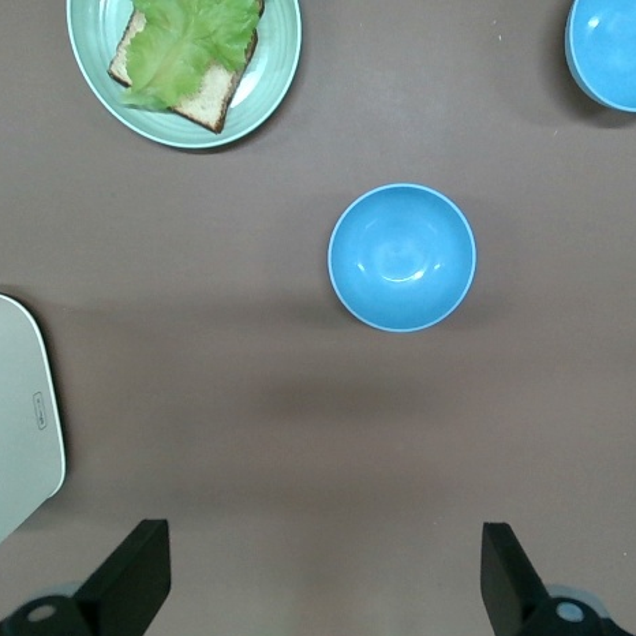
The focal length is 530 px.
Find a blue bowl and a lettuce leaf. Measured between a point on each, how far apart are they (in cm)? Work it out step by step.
Blue bowl: pixel (401, 253), depth ≈ 51.3 cm
Lettuce leaf: pixel (186, 34), depth ≈ 44.6 cm
Gap across the image ≈ 25.8 cm
Depth gap = 51.3 - 44.6 = 6.7 cm
Total distance = √(gap across the image² + depth gap²) = √(25.8² + 6.7²) = 26.7 cm
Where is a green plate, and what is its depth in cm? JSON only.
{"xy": [94, 21], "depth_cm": 46.0}
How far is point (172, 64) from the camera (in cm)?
45.3
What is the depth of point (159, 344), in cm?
55.1
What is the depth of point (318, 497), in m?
0.601
